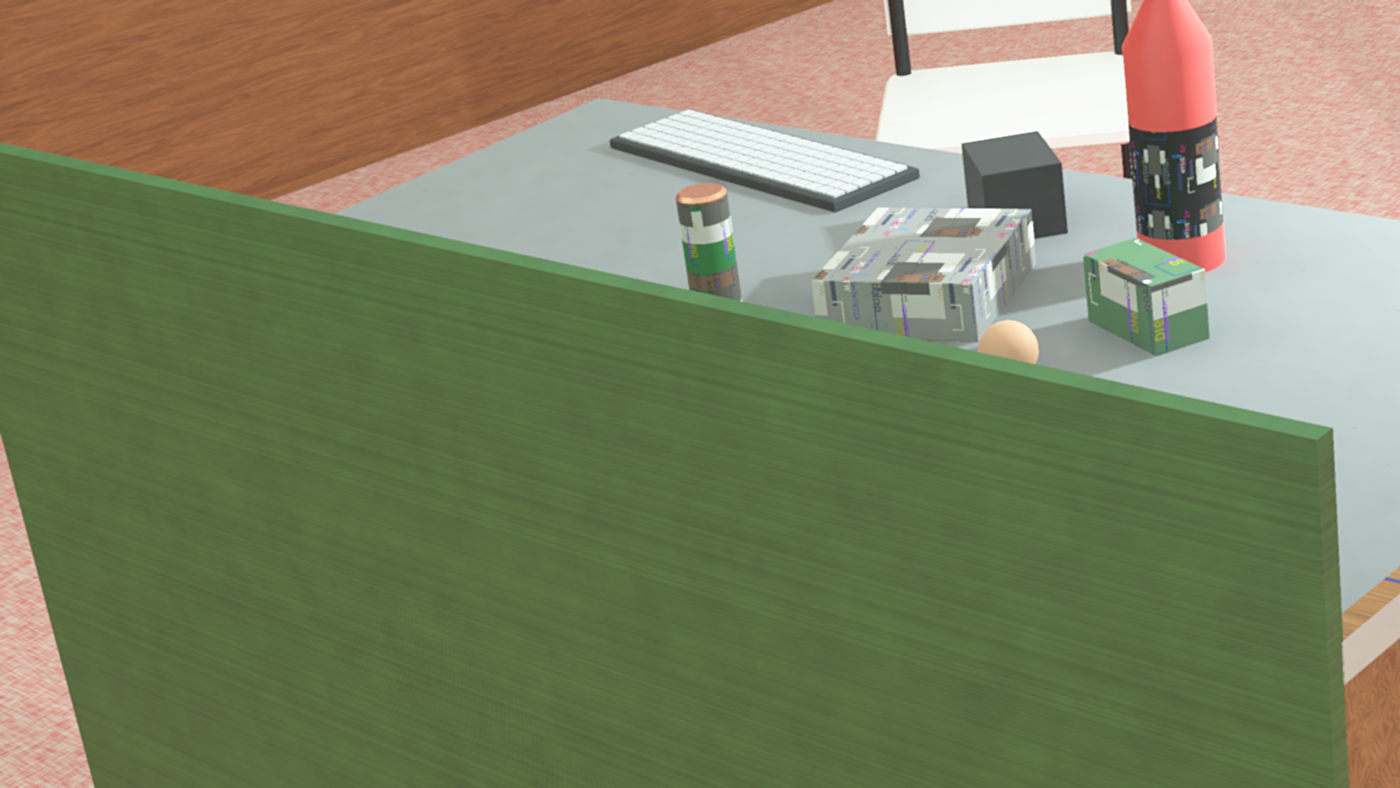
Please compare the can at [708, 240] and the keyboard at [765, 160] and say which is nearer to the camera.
The can
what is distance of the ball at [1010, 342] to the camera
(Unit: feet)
8.2 ft
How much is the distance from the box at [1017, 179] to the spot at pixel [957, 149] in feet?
4.9 ft
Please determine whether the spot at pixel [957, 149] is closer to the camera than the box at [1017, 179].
Nope
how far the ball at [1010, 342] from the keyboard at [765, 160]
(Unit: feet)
2.4 ft
